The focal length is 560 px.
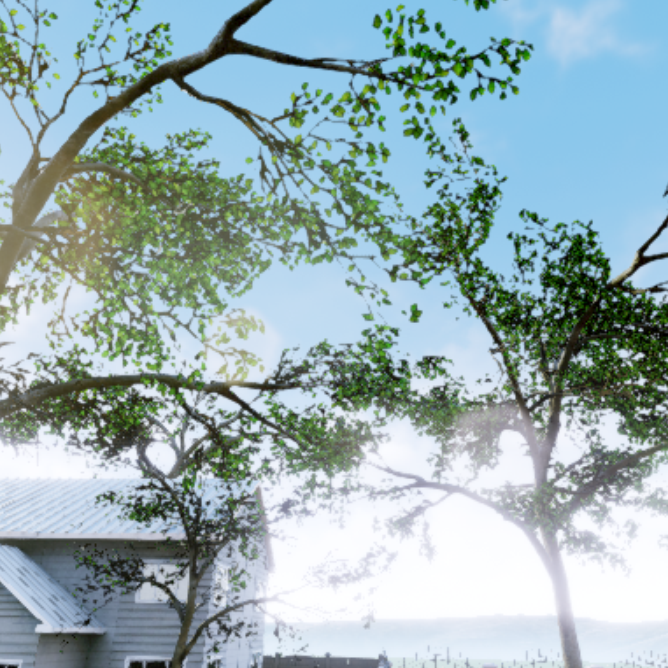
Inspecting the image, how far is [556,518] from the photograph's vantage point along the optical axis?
45.6 feet

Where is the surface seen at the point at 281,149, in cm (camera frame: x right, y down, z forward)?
(-77, -271, 890)

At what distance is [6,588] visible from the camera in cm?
1583

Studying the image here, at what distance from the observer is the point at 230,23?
8150 mm

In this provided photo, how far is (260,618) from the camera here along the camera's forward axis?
83.5 ft

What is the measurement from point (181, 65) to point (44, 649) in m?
15.6

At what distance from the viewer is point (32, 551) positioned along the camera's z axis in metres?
19.2

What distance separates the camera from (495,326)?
18825 mm

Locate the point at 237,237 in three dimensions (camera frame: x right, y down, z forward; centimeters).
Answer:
(-199, -192, 1212)

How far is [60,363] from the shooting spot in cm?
1299

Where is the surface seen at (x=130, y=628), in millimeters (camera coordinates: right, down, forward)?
(-6663, 9773, 17696)

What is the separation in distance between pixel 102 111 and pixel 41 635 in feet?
46.2

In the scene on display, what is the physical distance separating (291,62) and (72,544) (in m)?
17.9

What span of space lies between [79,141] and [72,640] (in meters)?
15.1

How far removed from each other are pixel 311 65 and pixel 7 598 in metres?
16.3

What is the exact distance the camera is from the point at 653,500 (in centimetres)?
2478

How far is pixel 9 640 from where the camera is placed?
49.5 feet

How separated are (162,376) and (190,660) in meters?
11.9
